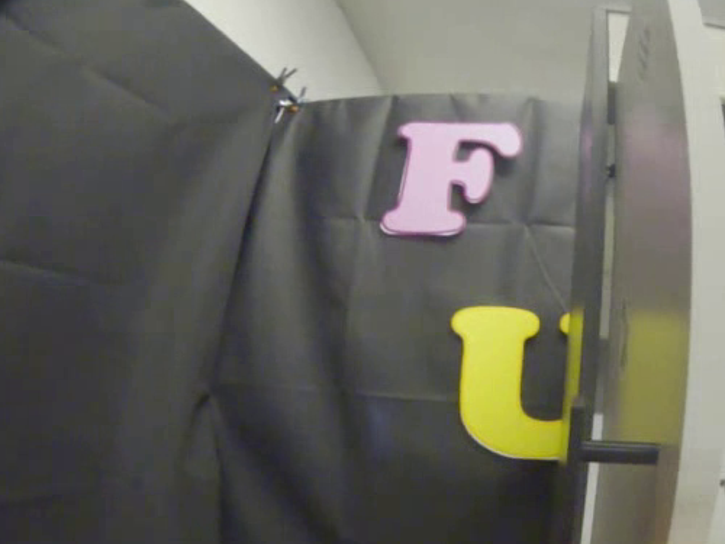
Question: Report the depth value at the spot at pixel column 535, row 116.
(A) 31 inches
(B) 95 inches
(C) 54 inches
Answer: A

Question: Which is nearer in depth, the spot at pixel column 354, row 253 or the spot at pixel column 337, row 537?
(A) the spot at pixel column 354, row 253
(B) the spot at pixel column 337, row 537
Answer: B

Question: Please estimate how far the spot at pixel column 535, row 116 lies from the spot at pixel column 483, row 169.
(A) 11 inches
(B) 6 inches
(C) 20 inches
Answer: B

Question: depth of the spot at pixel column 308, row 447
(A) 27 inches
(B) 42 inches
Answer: A

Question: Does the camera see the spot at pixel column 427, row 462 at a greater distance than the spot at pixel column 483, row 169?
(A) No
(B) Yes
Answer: A

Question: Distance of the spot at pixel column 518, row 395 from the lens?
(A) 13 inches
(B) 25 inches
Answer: B

